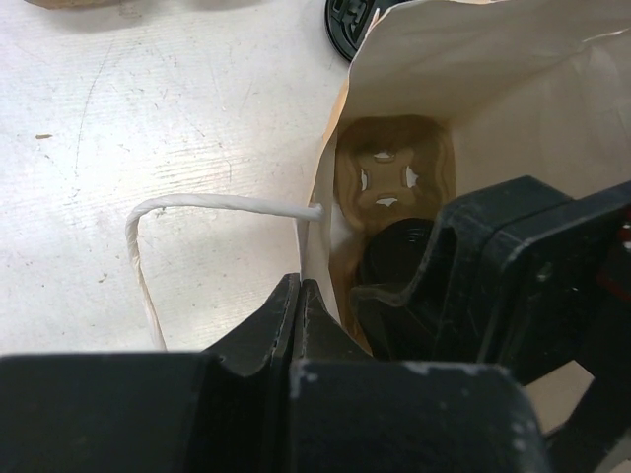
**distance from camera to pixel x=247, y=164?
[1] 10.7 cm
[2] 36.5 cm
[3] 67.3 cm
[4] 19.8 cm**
[2]

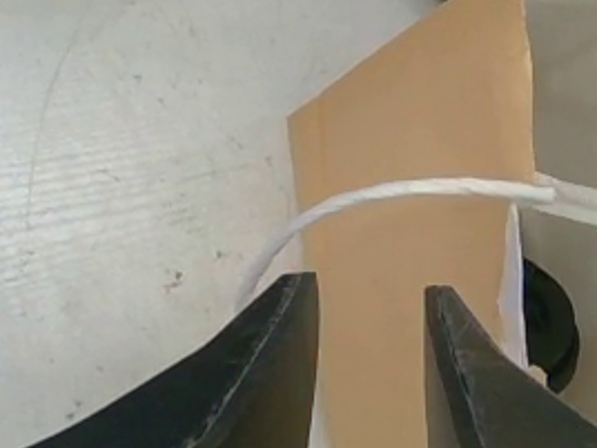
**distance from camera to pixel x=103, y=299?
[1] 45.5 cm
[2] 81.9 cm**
[1]

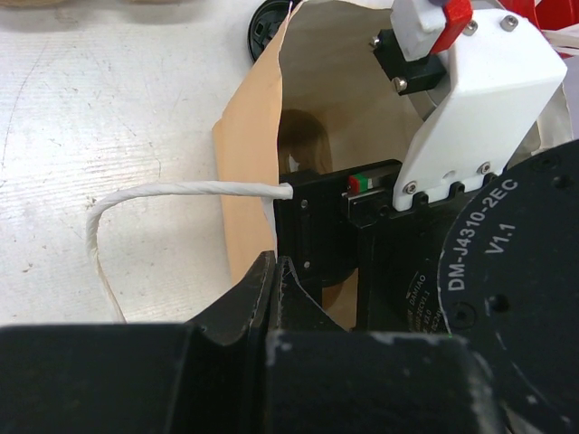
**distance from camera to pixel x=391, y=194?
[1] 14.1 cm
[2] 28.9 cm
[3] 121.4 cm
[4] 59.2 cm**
[1]

